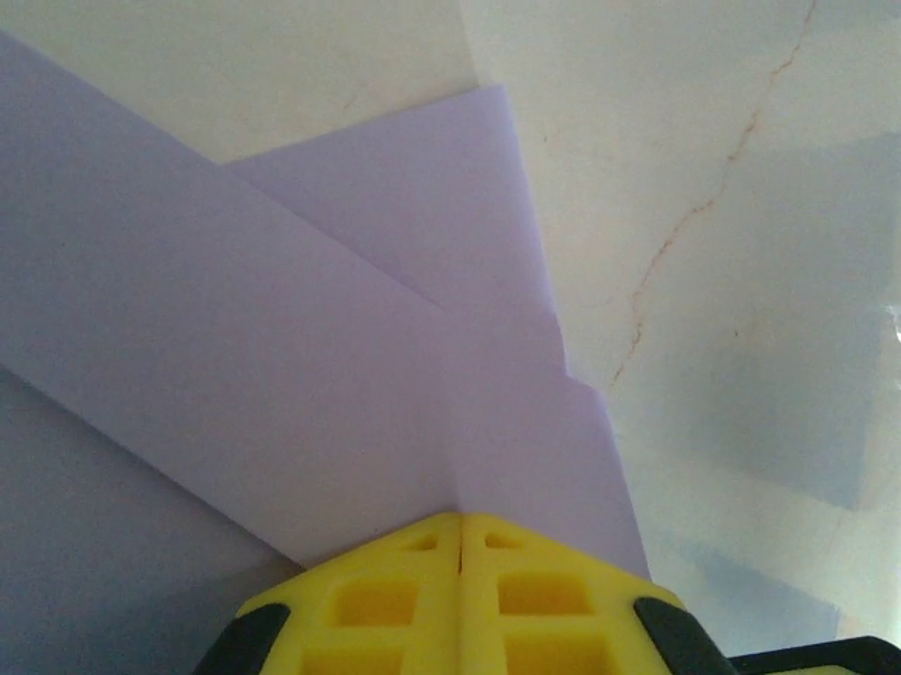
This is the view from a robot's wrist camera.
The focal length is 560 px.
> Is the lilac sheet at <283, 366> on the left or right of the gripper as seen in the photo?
Left
